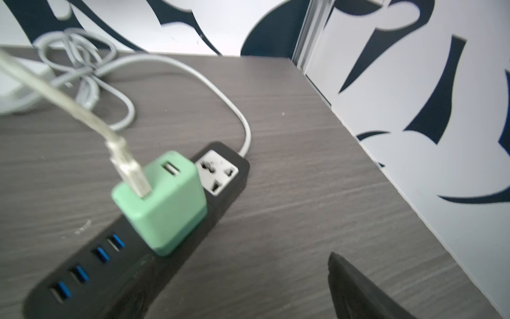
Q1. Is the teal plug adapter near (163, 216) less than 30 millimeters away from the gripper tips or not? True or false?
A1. false

